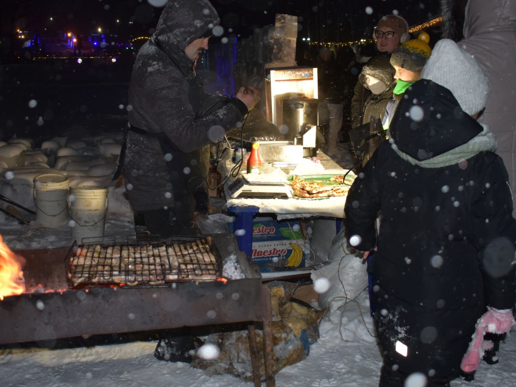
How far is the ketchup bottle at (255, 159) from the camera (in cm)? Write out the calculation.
Edge pixels: (255, 141), (255, 173)
True span ≈ 32.5 cm
Span in pixels = 173 − 141 = 32 px
Focal length ≈ 500 px
Distance = focal length × true span / span in pixels = 500 × 32.5 / 32 = 507.8 cm
